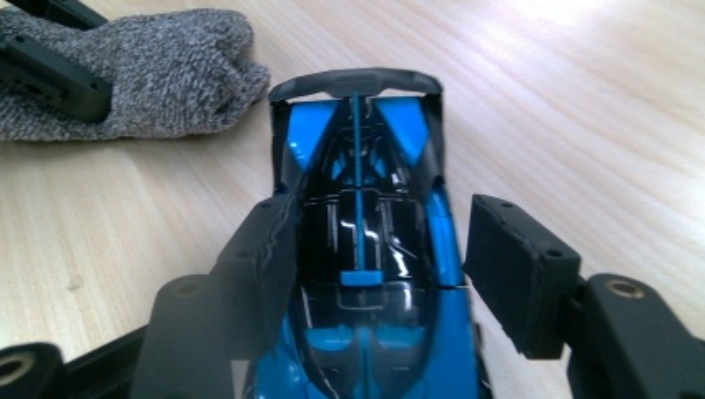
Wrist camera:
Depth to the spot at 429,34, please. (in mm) 212mm
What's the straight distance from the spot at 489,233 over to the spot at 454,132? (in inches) 3.8in
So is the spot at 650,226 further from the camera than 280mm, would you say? no
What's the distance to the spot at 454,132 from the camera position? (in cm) 17.1cm
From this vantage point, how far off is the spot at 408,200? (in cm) 11.4cm
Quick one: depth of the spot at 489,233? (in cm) 8.5cm
